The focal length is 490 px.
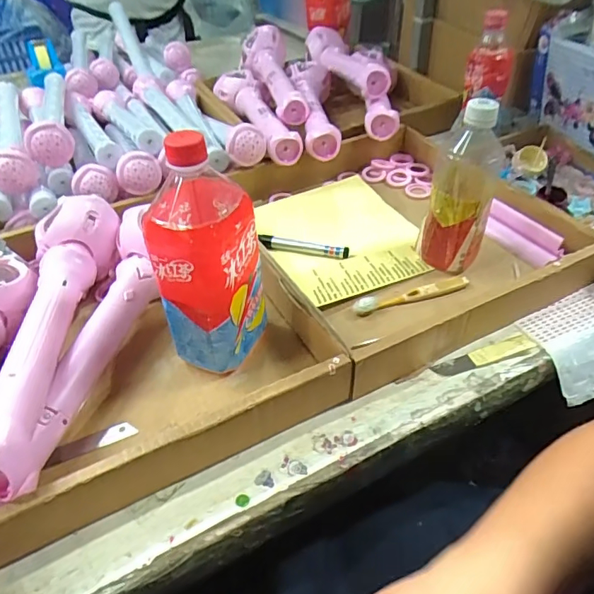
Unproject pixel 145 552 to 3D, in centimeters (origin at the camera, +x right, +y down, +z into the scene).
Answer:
(-11.1, 18.7, 36.0)

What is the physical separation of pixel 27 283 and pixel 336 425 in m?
0.337

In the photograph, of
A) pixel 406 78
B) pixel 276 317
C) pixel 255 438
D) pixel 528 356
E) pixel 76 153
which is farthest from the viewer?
pixel 406 78

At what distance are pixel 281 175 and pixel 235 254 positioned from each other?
0.336 m

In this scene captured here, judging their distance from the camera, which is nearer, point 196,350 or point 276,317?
point 196,350

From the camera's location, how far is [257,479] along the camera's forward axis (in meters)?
0.402

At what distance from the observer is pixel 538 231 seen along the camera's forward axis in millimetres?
586

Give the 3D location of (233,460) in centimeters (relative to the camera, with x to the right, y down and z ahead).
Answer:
(-5.4, 13.9, 41.8)

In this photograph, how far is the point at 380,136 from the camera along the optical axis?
74.1 centimetres

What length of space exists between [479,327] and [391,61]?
0.788 metres

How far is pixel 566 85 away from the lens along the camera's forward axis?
0.717m

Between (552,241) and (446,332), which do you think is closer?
(446,332)

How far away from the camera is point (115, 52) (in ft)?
3.506

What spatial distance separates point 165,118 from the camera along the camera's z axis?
0.763 m

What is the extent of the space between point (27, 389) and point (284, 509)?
22.0 centimetres

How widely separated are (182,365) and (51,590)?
203mm

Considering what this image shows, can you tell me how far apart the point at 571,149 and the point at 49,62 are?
890 mm

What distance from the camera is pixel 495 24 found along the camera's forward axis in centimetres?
71.3

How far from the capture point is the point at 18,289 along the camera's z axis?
1.594ft

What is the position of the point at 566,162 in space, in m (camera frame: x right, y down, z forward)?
(0.418, -0.209, 0.764)

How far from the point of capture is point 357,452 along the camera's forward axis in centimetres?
41.9

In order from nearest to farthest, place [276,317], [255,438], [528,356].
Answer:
1. [255,438]
2. [528,356]
3. [276,317]
